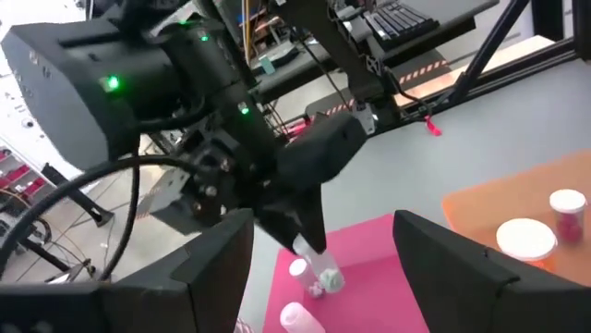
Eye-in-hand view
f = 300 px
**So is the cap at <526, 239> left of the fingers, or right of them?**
right

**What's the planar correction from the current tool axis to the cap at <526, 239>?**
206 mm to the right; 102 mm down

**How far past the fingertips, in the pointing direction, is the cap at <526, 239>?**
145 mm

